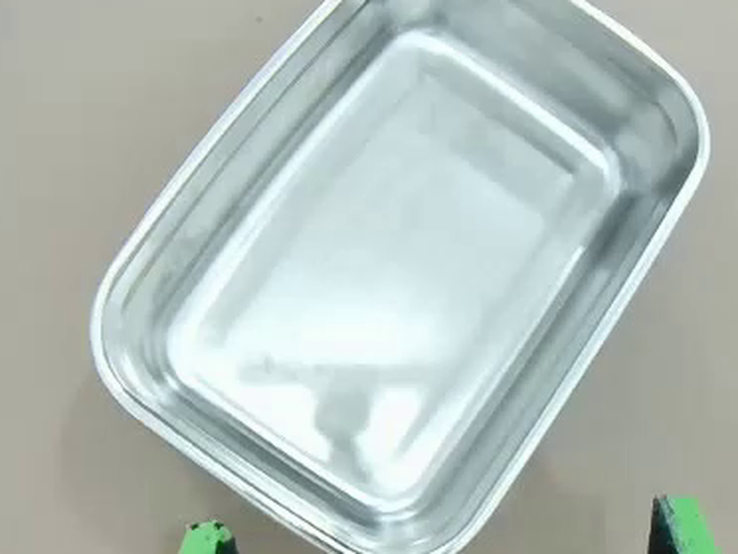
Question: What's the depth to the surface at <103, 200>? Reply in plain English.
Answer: Depth: 25.6 cm.

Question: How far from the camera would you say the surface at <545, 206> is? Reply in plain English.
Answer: 26.4 cm.

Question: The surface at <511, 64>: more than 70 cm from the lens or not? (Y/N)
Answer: N

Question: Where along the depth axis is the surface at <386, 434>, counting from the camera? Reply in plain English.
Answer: Looks like 24.2 cm.

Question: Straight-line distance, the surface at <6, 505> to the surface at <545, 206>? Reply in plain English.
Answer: roughly 22.4 cm

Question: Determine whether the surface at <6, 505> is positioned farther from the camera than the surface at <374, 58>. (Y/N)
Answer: N

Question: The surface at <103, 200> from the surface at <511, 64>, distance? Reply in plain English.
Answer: I get 16.5 cm.

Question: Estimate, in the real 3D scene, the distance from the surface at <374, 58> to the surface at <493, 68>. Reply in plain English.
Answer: 4.7 cm or so.

